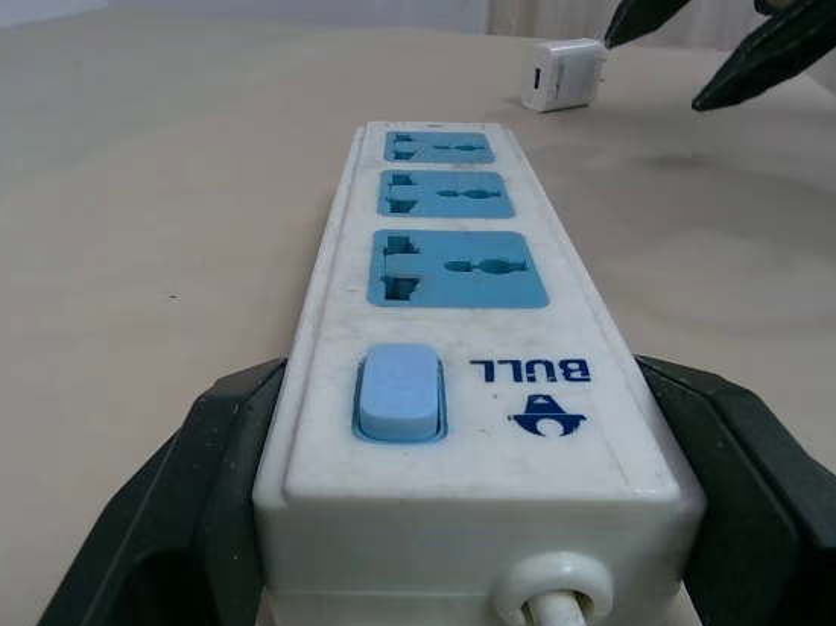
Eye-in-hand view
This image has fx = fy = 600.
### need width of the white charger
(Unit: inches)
1.8

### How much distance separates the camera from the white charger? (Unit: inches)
14.0

